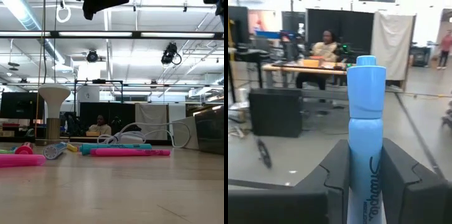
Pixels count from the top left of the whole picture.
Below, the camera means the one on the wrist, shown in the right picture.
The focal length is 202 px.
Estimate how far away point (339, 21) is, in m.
4.244
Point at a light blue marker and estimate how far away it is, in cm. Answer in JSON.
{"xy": [366, 118], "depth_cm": 9.2}
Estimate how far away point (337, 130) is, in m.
2.808
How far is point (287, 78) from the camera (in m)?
3.017
